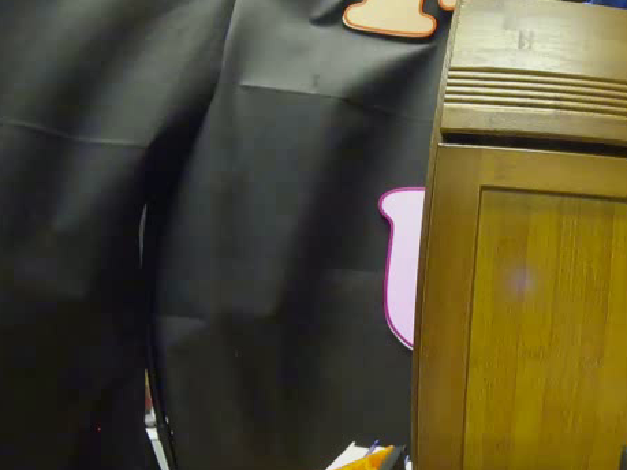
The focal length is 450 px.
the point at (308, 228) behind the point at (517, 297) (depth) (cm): 40.1
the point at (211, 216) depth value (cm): 61.7
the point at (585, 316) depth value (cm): 22.8
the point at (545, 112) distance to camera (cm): 25.1
